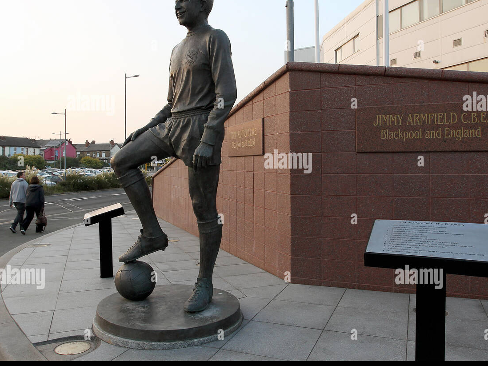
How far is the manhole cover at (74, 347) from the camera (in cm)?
324.0
